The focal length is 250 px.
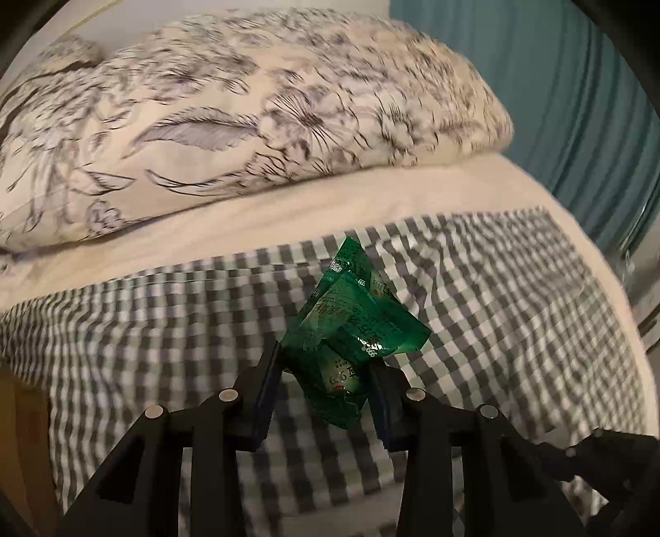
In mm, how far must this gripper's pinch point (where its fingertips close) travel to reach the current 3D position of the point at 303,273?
76

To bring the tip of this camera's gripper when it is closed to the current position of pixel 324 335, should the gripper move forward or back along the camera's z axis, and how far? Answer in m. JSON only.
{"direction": "back", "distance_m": 0.031}

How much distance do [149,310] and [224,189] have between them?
13.6cm

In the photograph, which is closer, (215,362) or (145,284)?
(215,362)

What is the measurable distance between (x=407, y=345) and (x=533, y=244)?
246mm

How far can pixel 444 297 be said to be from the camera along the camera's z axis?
0.174 meters

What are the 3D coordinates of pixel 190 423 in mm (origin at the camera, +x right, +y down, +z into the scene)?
(-41, 44, 64)

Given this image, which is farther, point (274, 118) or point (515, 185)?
point (515, 185)

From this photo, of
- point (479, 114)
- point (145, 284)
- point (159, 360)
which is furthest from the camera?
point (479, 114)

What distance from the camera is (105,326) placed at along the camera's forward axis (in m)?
0.149

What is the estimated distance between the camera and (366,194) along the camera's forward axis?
25.9 cm

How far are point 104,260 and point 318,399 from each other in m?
0.260

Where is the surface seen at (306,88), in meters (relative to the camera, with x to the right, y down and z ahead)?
(-0.014, -0.204, 0.209)

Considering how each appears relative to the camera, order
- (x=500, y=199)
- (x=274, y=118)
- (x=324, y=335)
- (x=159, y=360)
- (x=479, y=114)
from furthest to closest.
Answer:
(x=479, y=114) > (x=500, y=199) > (x=274, y=118) > (x=159, y=360) > (x=324, y=335)

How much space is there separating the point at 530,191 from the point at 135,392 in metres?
0.567

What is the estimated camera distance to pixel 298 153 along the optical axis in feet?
0.743

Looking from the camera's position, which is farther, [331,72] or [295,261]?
[331,72]

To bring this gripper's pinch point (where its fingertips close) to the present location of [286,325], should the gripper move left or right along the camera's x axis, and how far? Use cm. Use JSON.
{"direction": "left", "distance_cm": 2.2}

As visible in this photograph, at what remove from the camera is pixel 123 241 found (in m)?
0.214

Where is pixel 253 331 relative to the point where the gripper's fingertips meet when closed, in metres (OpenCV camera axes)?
(-0.044, -0.003, 0.033)

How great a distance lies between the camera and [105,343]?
0.137m

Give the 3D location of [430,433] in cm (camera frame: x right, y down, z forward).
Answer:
(3.1, 4.2, 5.7)

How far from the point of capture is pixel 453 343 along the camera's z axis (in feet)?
0.512

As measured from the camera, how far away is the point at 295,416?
0.130m

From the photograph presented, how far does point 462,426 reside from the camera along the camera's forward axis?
61 mm

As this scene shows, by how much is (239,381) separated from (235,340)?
75 mm

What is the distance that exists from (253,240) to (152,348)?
0.403 feet
